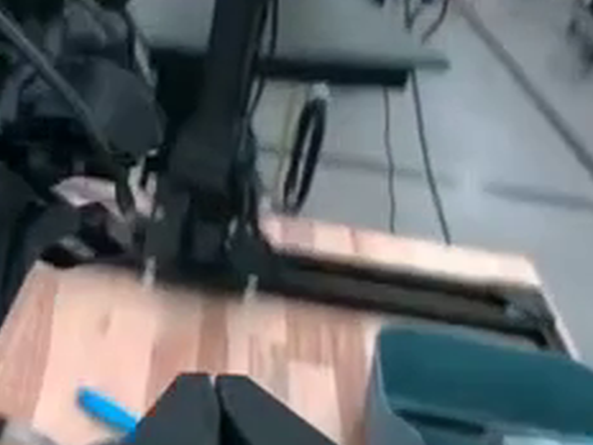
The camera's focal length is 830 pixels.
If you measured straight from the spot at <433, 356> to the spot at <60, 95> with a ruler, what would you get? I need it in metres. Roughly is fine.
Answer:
0.47 m
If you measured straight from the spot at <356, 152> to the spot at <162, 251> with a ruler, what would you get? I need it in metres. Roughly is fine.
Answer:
2.72 m
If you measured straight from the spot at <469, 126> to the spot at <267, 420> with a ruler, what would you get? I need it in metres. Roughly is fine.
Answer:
4.07 m
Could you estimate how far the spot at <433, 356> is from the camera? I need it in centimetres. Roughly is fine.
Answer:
76 cm
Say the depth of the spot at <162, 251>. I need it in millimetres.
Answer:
868 mm
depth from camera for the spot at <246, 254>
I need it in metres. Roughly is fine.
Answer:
0.89 m
